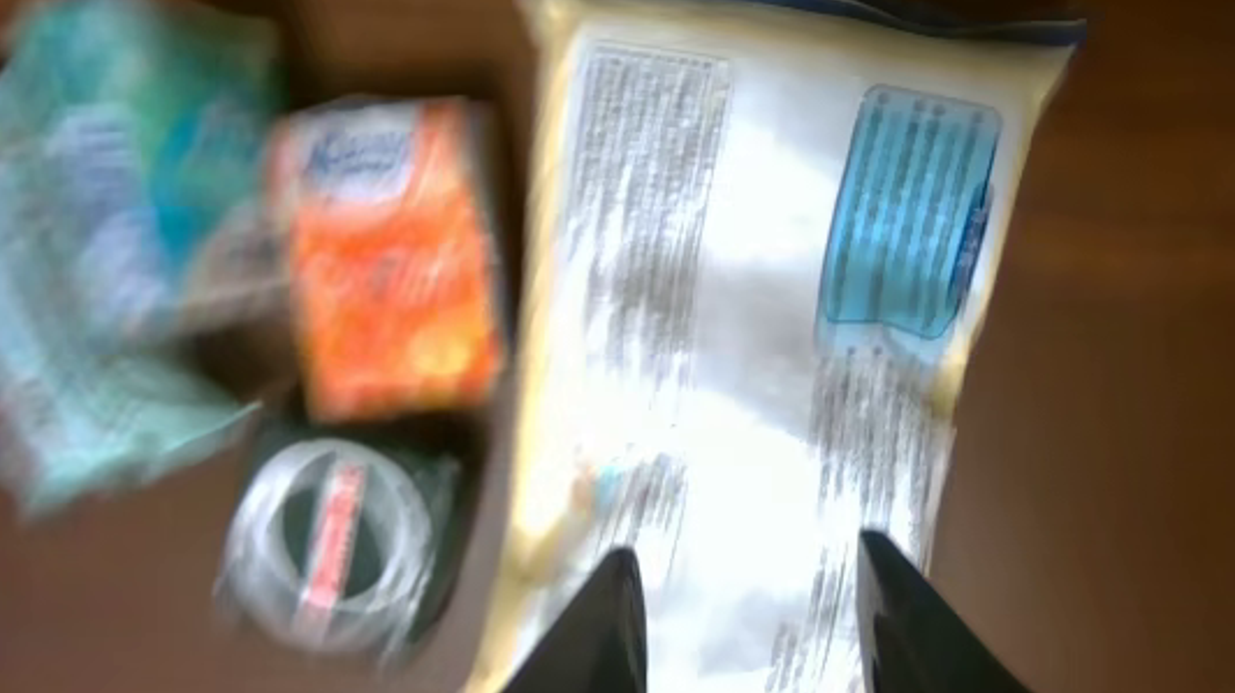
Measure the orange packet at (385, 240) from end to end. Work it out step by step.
Real size ≈ 8.0 cm
Edges: (365, 106), (410, 408)
Apparent size = √((410 - 365)² + (408 - 106)²) = 305 px
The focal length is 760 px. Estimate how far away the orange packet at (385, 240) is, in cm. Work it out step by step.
Distance from the camera = focal length × real size / apparent size = 760 × 8.0 / 305 = 19.9 cm
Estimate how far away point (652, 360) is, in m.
0.18
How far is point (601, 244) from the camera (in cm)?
17.2
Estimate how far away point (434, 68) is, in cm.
21.0
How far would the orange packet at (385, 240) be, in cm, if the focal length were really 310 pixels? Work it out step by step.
Distance from the camera = focal length × real size / apparent size = 310 × 8.0 / 305 = 8.1 cm
